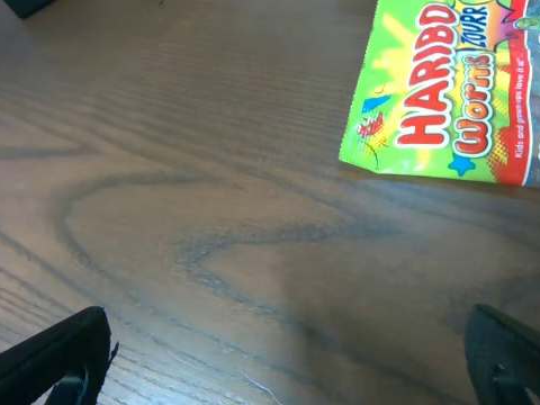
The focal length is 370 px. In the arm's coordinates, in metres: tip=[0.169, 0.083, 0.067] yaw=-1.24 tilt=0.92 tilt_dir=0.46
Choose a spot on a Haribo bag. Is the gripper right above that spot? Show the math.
Haribo bag: pixel (498, 96)
Spot straight below the gripper: (310, 359)
Error right in the picture: about 0.101 m
Error up in the picture: about 0.122 m
Picture right, in the arm's axes = (cos(yaw), sin(yaw)) = (cos(-1.24), sin(-1.24)) = (0.325, -0.946)
Picture up, in the arm's axes = (-sin(yaw), cos(yaw)) = (0.946, 0.325)
Move = error right * picture right + error up * picture up = 0.101 * (0.325, -0.946) + 0.122 * (0.946, 0.325) = (0.148, -0.056) m
New position = tip + move = (0.169, 0.083) + (0.148, -0.056) = (0.317, 0.027) m
Length of the move = sqrt(0.148^2 + (-0.056)^2) = 0.158 m
Lined up (within 0.02 m)? 0.158 >= 0.02, so no
